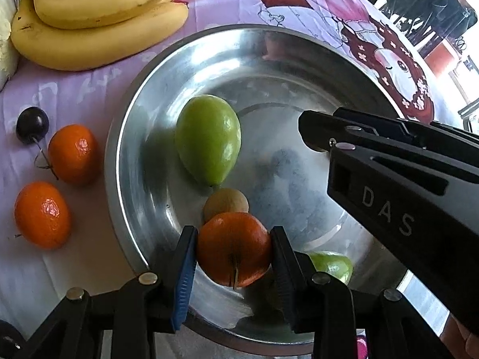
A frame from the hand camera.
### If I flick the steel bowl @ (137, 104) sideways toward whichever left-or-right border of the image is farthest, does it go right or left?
Right

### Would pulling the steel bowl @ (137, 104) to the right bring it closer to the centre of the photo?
Yes

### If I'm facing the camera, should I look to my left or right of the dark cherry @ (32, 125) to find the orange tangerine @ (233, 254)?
Left

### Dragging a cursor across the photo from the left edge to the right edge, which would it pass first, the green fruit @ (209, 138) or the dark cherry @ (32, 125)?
The dark cherry

